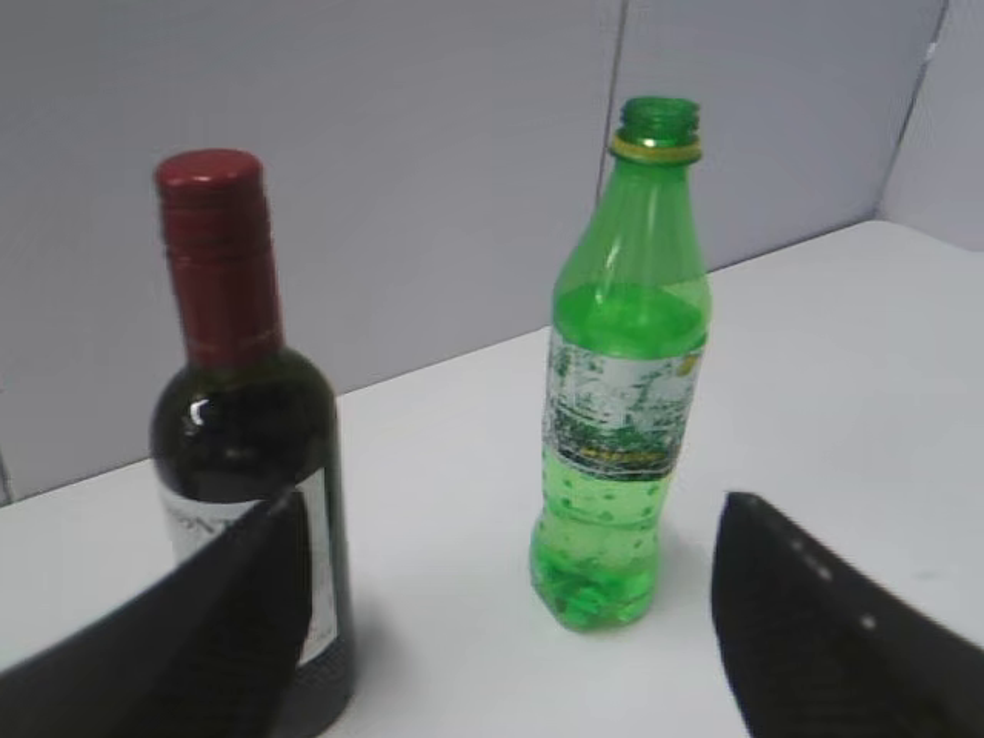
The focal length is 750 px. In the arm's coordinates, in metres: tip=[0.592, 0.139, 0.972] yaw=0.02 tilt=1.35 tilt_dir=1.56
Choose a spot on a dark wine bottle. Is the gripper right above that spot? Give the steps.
Dark wine bottle: pixel (248, 446)
Spot straight below the gripper: below the image
Offset right in the image ≈ -0.065 m
Offset up in the image ≈ 0.078 m
Image right, in the arm's axes = (cos(yaw), sin(yaw)) = (cos(0.02), sin(0.02)) = (1.000, 0.020)
Image up, in the arm's axes = (-sin(yaw), cos(yaw)) = (-0.020, 1.000)
Move = offset right · image right + offset up · image up = -0.065 · (1.000, 0.020) + 0.078 · (-0.020, 1.000) = (-0.067, 0.077) m
Goal = tip + move = (0.592, 0.139) + (-0.067, 0.077) = (0.525, 0.216) m
Length of the move = √((-0.067)² + 0.077²) = 0.102 m
Lined up (within 0.02 m)? 0.102 ≥ 0.02, so no
